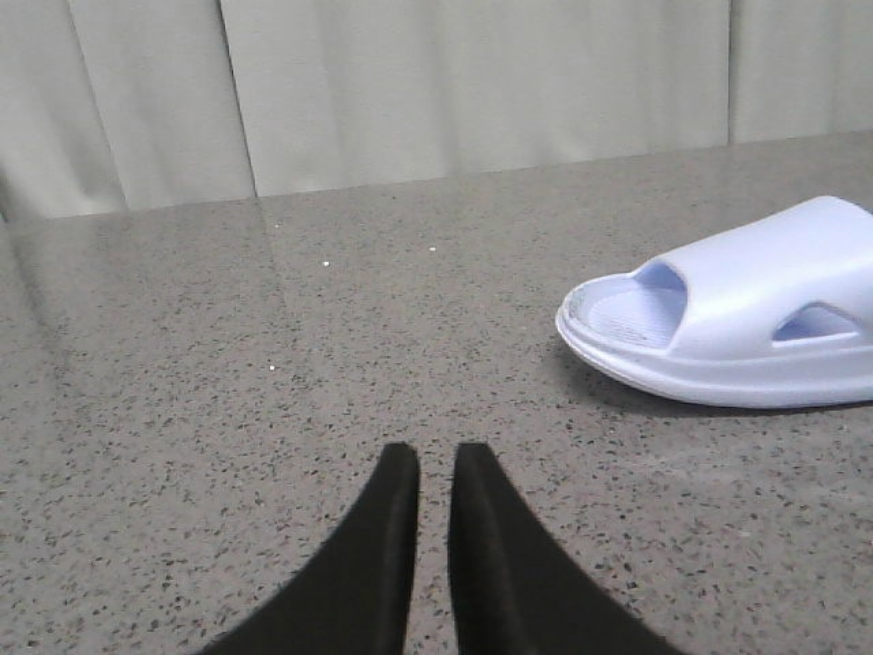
### Are my finger tips less than 0.4 m off from the slipper at (753,314)?
yes

